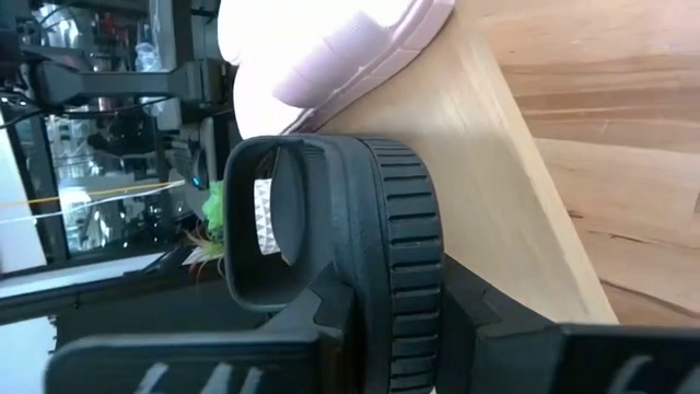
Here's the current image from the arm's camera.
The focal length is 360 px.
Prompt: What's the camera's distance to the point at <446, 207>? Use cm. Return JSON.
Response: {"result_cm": 15.7}

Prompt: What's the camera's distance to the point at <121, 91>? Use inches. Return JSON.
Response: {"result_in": 23.6}

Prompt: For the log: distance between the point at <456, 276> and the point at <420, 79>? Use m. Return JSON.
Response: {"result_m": 0.106}

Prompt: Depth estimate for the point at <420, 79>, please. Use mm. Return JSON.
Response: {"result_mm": 159}

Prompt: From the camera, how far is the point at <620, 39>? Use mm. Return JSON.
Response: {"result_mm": 219}

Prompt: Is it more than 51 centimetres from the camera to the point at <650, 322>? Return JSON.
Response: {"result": false}

